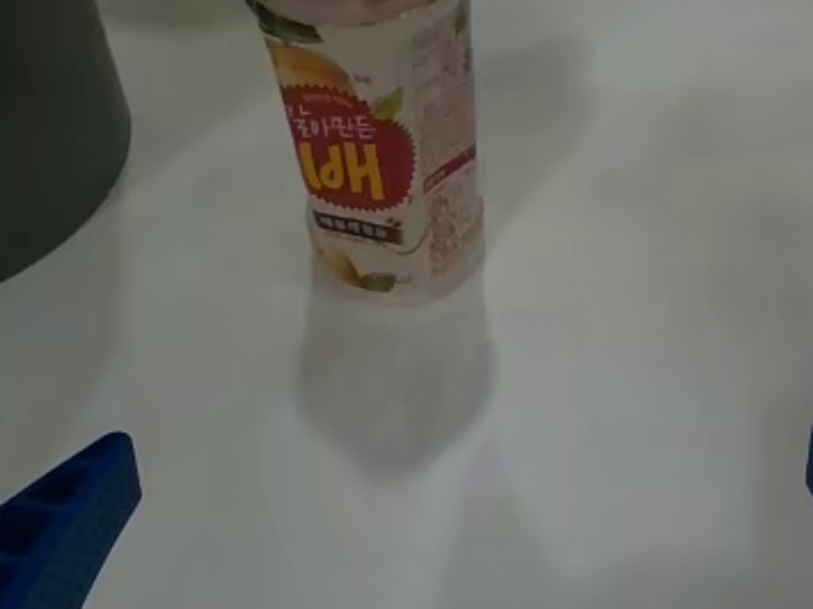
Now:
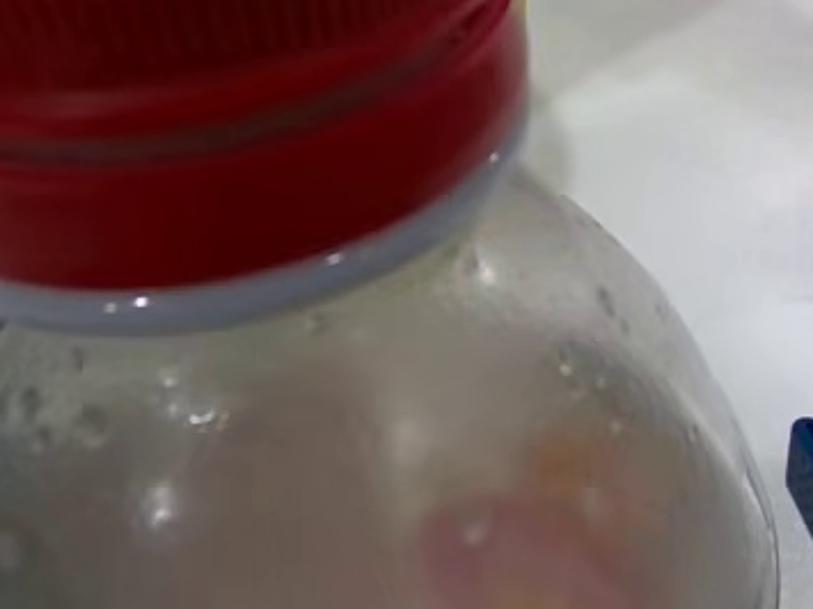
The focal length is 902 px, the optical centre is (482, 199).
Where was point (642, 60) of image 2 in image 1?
out of view
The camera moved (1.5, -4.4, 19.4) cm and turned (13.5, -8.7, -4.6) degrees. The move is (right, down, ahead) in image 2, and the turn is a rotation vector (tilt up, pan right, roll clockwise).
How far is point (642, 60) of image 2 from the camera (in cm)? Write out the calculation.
Match in image 1: out of view, so can't triangulate
Depth by eye ≈ 43.3 cm
